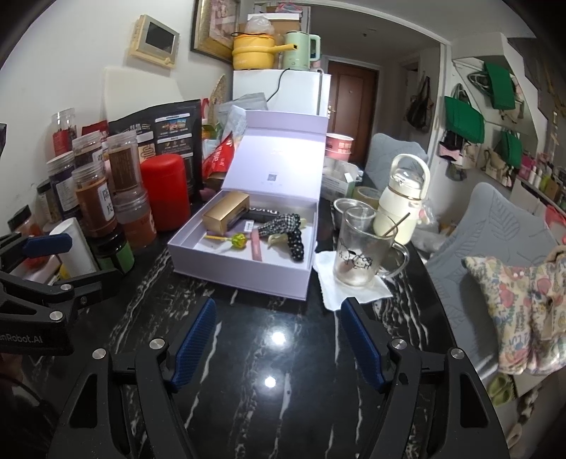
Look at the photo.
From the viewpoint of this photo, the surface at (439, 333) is 253 millimeters away.
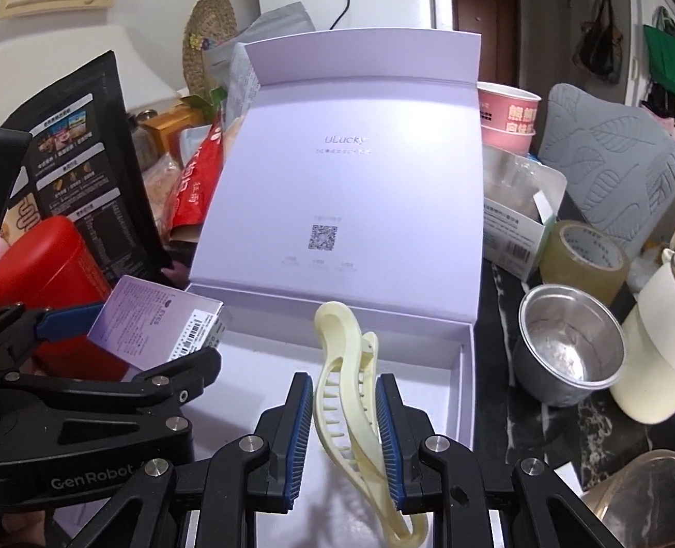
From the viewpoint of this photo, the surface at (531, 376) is 183 millimeters away.
